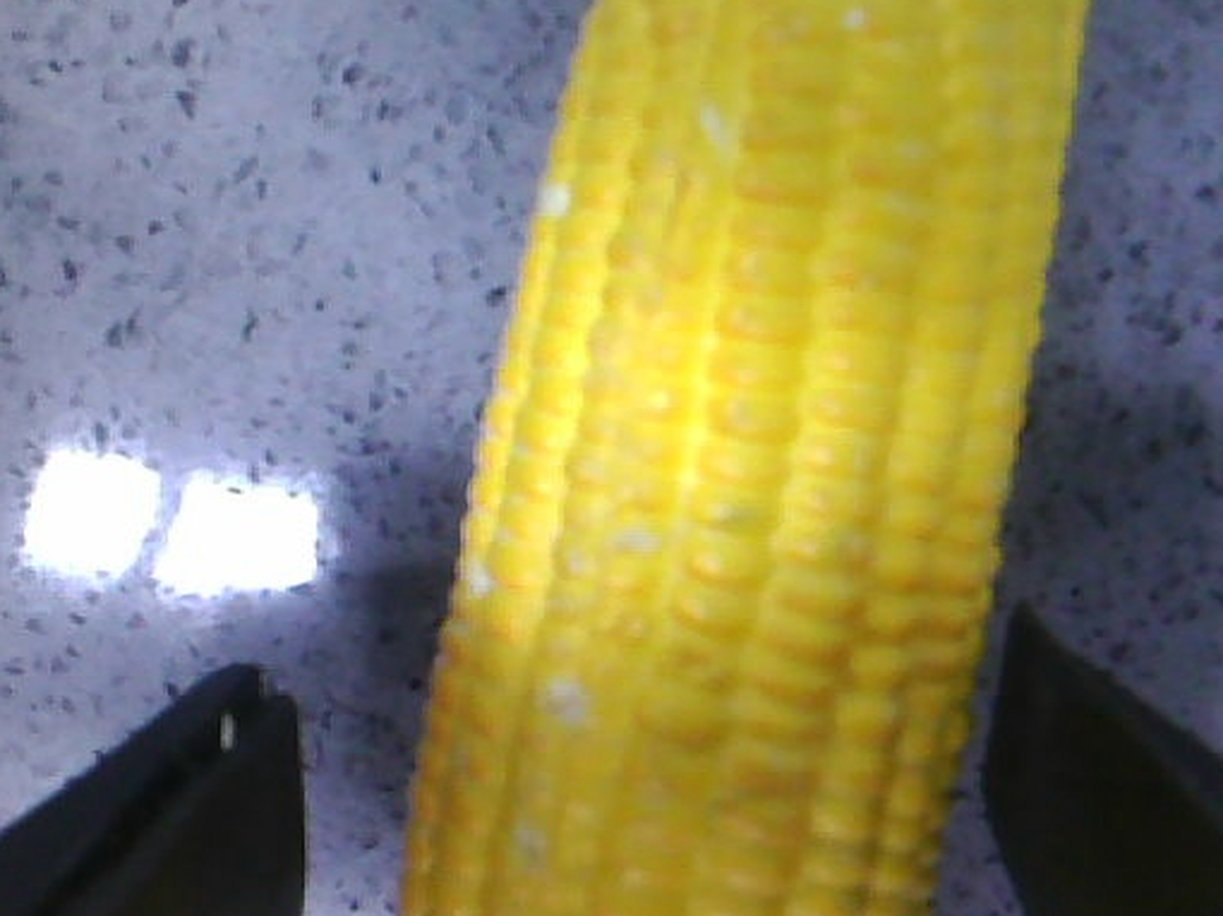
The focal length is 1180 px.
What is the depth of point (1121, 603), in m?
0.143
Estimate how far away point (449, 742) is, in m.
0.110
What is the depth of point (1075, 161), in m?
0.139
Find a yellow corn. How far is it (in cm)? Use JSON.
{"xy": [696, 720], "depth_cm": 9.9}
